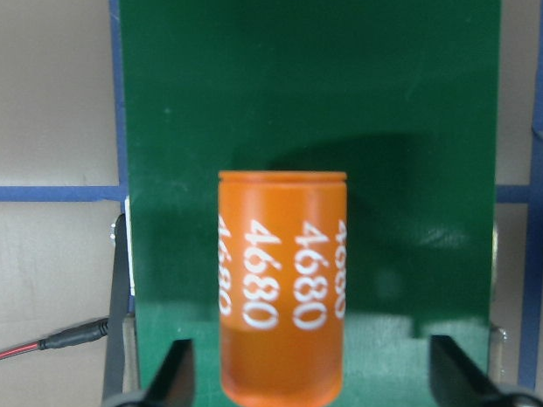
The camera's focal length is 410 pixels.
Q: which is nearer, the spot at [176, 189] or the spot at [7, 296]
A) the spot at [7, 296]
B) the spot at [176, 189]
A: B
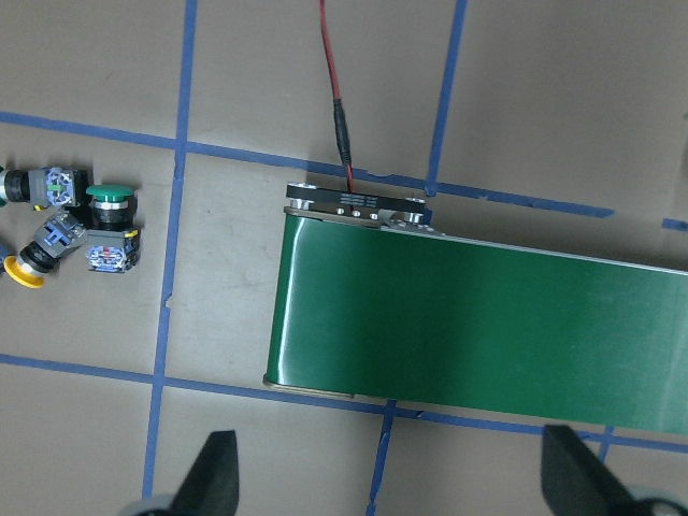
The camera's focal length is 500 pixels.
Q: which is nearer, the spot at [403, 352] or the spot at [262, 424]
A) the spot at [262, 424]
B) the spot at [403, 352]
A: B
